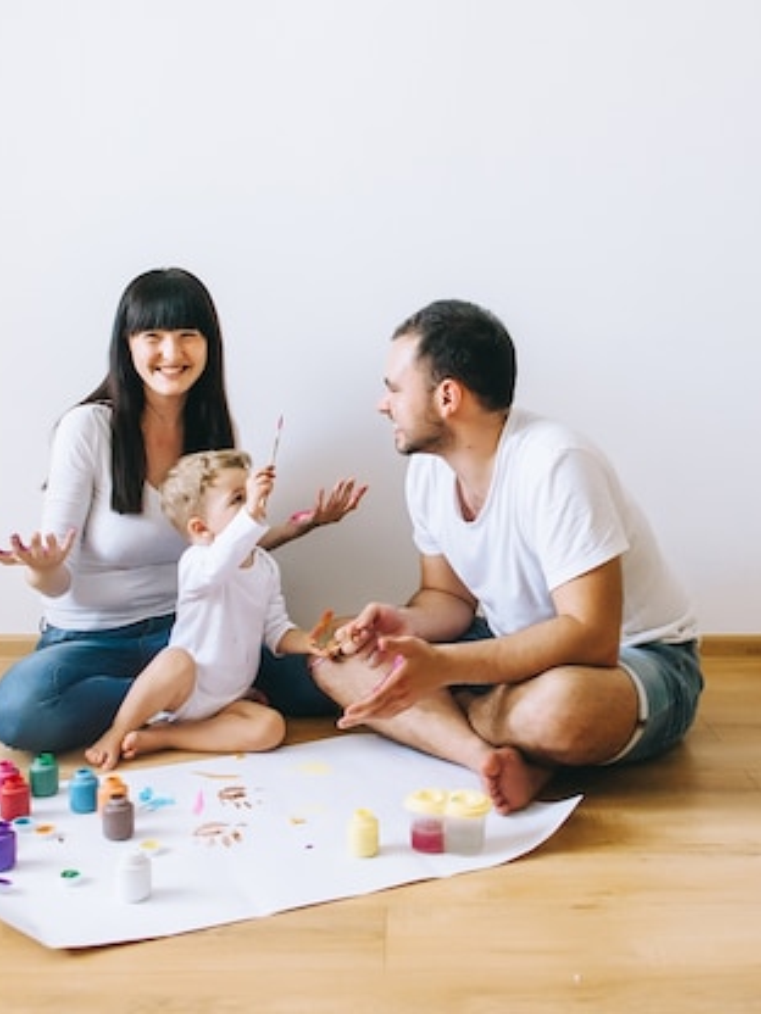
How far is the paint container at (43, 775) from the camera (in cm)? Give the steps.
Edge pixels: (44, 752), (44, 798)
True span ~ 6.7 cm
Span in pixels = 798 - 752 = 46 px
Focal length ~ 1260 px
Distance from the camera = focal length * true span / span in pixels = 1260 * 6.7 / 46 = 183.5 cm
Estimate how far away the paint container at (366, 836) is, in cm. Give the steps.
Edge pixels: (363, 808), (364, 859)
True span ~ 6.6 cm
Span in pixels = sqrt((364 - 363)**2 + (859 - 808)**2) = 51 px
Distance from the camera = focal length * true span / span in pixels = 1260 * 6.6 / 51 = 163.1 cm
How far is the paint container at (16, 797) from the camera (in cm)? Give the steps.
Edge pixels: (14, 773), (14, 820)
True span ~ 6.7 cm
Span in pixels = 820 - 773 = 47 px
Distance from the camera = focal length * true span / span in pixels = 1260 * 6.7 / 47 = 179.6 cm
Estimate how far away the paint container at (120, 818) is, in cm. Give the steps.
Edge pixels: (117, 794), (117, 842)
True span ~ 6.5 cm
Span in pixels = 842 - 794 = 48 px
Distance from the camera = focal length * true span / span in pixels = 1260 * 6.5 / 48 = 170.6 cm
